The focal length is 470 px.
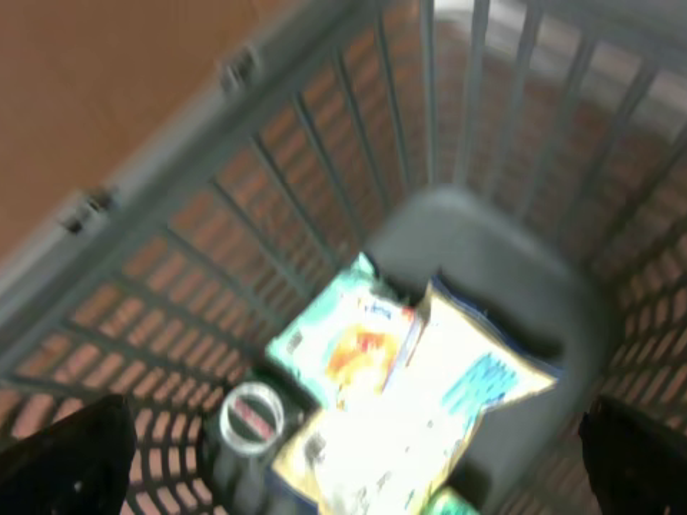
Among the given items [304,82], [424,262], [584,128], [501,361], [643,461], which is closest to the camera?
[643,461]

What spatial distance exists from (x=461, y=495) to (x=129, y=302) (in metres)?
0.288

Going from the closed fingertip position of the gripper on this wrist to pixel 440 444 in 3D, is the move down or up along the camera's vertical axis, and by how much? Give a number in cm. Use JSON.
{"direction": "down", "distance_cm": 10.2}

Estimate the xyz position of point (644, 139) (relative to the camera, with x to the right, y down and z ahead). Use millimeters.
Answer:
(179, -70, 269)

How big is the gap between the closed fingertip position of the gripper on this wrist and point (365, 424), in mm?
284

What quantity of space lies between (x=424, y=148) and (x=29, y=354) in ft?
1.068

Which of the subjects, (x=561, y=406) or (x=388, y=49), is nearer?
(x=388, y=49)

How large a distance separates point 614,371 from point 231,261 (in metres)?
0.299

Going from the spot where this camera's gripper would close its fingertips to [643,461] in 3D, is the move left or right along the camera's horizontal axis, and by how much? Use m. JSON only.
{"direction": "right", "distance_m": 0.046}

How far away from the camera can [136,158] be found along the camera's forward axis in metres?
0.239

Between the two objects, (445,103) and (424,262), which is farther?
(424,262)

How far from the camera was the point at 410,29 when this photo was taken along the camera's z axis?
304 mm

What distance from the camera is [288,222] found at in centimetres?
34.0

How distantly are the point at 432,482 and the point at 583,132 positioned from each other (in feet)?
0.877

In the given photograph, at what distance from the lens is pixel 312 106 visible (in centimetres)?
28.8

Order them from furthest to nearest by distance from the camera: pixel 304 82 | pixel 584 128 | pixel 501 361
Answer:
pixel 501 361 → pixel 584 128 → pixel 304 82

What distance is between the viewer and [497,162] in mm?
388

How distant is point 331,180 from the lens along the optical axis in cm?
34.8

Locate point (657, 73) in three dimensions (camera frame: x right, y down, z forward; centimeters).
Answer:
(16.3, -9.5, 23.4)

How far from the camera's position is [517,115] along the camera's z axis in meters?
0.330

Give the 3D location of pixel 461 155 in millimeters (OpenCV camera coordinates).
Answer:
(105, -91, 411)

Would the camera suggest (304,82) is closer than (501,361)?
Yes

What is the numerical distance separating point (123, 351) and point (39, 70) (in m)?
0.210

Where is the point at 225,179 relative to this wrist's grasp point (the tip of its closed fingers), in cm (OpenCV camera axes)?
(-6.9, -7.9, 17.6)

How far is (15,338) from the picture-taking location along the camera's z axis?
23.1 centimetres

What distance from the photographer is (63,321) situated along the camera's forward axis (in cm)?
24.5

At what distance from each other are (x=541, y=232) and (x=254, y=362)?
28.7 centimetres
